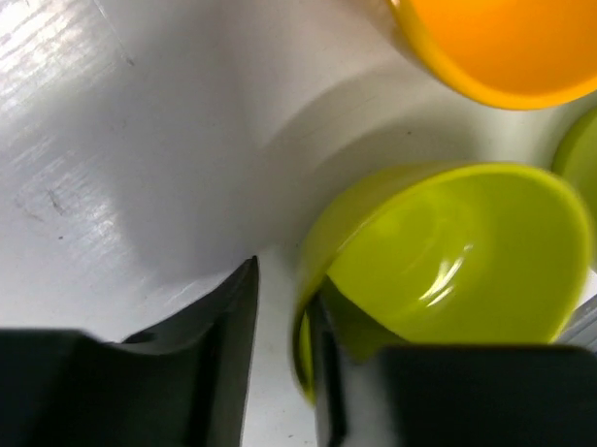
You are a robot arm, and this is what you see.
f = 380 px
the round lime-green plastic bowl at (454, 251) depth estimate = 17.7 centimeters
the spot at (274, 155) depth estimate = 13.7 centimeters
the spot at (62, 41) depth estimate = 10.0 centimeters
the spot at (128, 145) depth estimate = 11.8 centimeters
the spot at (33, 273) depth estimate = 12.6 centimeters
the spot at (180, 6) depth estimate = 10.6 centimeters
